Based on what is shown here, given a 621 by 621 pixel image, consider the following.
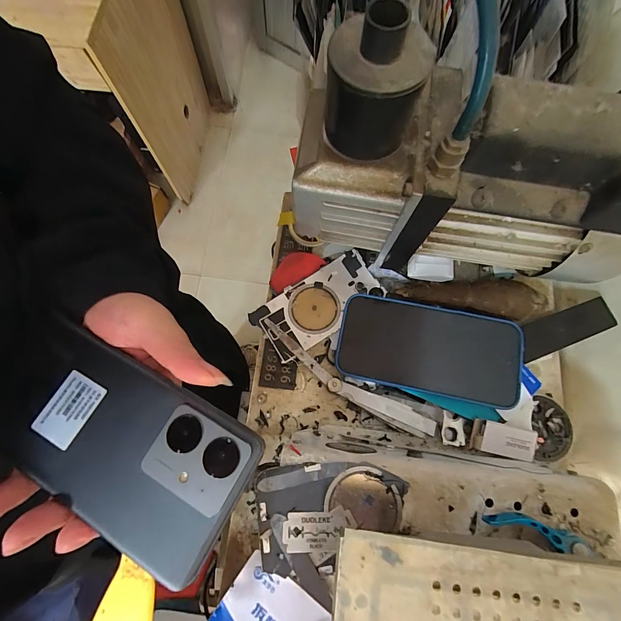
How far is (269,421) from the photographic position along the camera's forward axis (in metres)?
0.302

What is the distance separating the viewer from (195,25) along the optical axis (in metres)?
1.029

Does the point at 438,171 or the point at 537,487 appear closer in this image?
the point at 438,171

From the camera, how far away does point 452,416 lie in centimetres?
30.0

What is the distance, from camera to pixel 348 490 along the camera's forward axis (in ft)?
0.713

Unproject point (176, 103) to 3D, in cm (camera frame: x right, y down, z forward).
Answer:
(-49.5, -76.4, 116.7)

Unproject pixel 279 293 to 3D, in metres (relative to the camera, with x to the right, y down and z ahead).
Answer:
(-0.033, -0.018, 0.331)

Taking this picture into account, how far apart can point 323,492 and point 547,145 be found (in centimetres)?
25.8

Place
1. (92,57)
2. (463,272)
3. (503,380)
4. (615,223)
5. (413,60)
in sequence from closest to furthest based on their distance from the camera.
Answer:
1. (413,60)
2. (615,223)
3. (503,380)
4. (463,272)
5. (92,57)

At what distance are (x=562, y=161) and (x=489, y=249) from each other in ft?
0.247

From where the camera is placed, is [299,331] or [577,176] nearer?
[577,176]

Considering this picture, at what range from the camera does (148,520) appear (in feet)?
0.511

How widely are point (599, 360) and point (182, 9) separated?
130.8cm

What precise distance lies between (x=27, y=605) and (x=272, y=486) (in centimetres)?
94.9

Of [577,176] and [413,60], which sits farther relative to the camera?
[577,176]

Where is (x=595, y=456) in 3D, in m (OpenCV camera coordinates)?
(0.299, 0.153, 0.332)

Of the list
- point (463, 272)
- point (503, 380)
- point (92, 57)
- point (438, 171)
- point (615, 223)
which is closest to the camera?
point (438, 171)

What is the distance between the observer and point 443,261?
325mm

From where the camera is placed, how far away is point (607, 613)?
0.161 meters

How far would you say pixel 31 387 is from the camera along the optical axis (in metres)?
0.214

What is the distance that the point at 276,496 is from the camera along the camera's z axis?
0.213 m

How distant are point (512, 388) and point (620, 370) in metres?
0.147

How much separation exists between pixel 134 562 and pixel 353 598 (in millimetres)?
108
